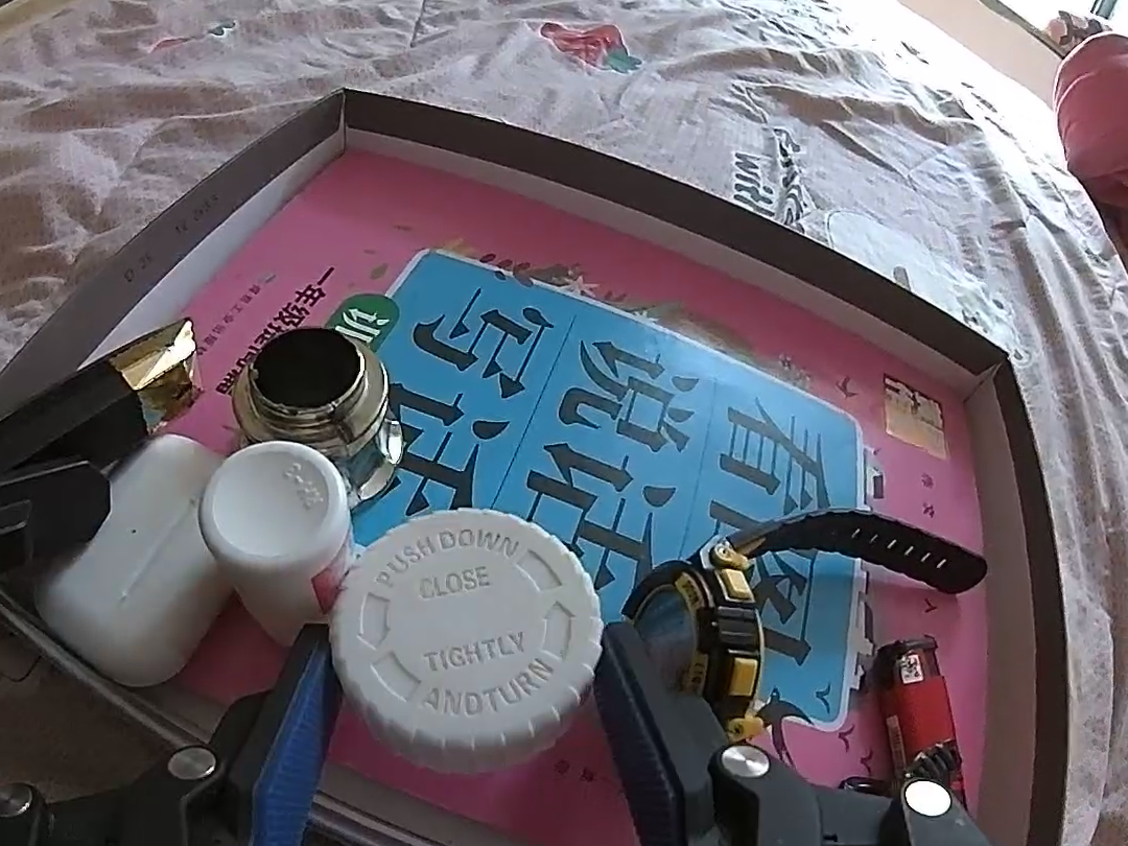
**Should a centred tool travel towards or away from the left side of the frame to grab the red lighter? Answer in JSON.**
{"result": "away from"}

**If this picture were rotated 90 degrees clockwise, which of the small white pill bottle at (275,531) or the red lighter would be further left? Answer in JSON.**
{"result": "the red lighter"}

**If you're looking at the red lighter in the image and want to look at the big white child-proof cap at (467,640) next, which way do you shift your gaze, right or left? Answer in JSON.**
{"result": "left"}

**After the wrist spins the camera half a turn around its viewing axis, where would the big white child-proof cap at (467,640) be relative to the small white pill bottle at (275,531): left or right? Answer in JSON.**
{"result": "left"}

